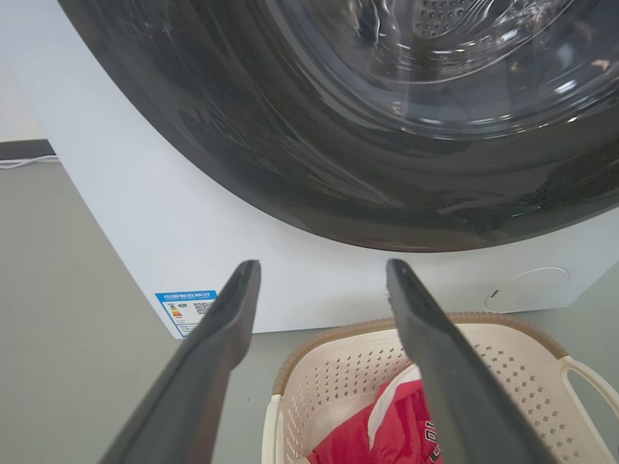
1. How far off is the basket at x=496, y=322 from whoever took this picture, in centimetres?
33.2 cm
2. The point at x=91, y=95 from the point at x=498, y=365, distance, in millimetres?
457 mm
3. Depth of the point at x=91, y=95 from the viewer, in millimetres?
234 mm
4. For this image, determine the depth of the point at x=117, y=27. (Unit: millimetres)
178 mm
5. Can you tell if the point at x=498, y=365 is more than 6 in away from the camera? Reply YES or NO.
YES
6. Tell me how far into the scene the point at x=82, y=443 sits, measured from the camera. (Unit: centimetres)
38.4 cm
